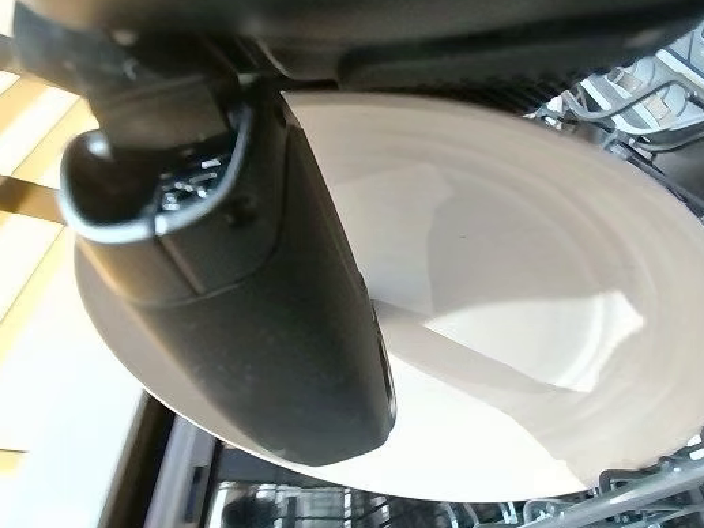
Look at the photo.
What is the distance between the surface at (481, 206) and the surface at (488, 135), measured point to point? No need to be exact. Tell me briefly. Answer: As the crow flies, the surface at (481, 206) to the surface at (488, 135) is 38 millimetres.
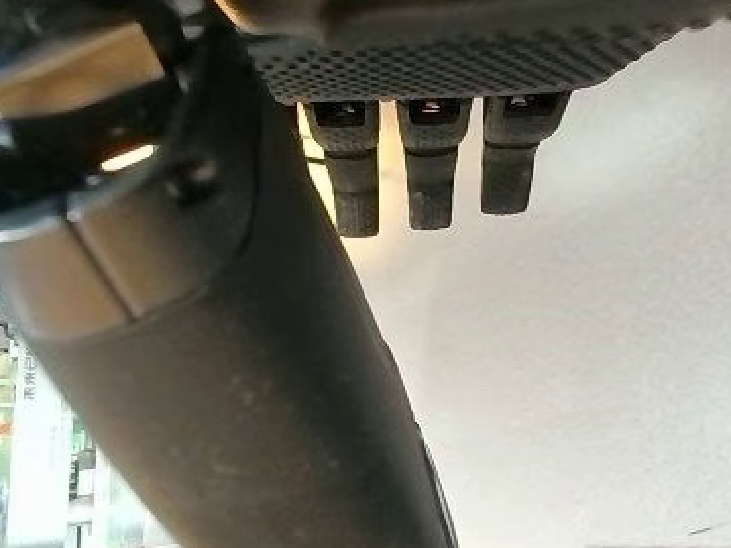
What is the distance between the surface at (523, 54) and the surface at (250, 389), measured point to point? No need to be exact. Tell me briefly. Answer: As the crow flies, the surface at (523, 54) to the surface at (250, 389) is 52 millimetres.
